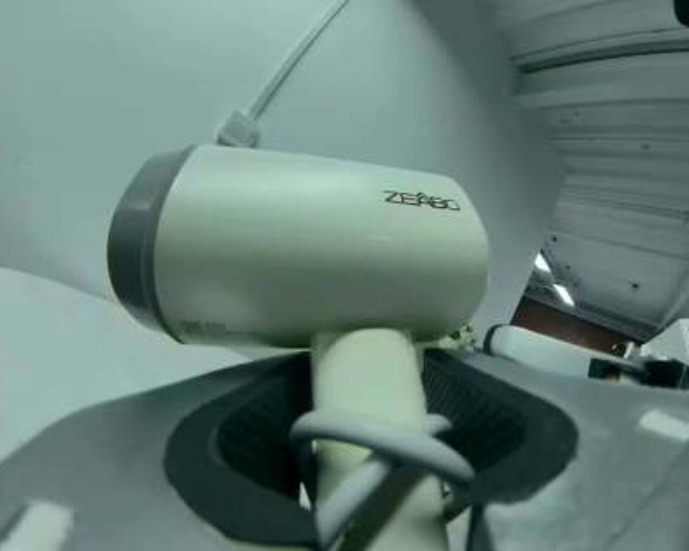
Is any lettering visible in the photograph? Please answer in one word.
Yes

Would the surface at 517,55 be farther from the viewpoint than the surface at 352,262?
yes

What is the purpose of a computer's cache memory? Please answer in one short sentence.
Cache memory stores frequently used data so that the processor can access it quickly.

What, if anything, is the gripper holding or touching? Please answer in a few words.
A pale hair dryer

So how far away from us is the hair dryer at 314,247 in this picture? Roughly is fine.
9cm

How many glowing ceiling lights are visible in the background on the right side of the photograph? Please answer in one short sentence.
Two glowing ceiling lights are visible.

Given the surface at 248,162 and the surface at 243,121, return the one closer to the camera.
the surface at 248,162

